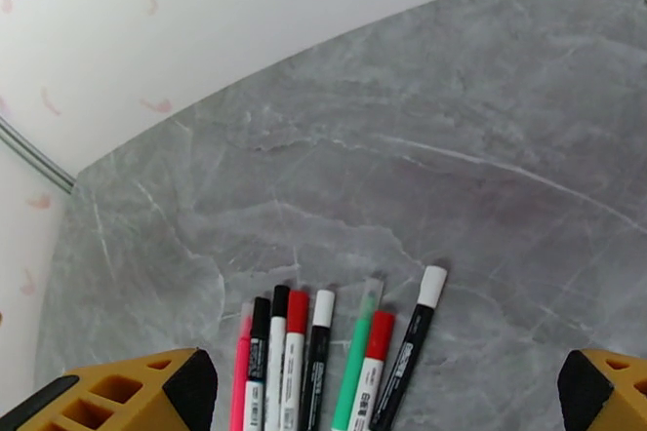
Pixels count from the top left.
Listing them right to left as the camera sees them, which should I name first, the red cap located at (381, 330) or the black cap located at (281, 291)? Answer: the red cap
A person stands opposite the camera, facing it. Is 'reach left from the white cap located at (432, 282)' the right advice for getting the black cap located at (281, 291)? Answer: no
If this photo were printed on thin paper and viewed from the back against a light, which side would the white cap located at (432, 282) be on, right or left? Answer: left
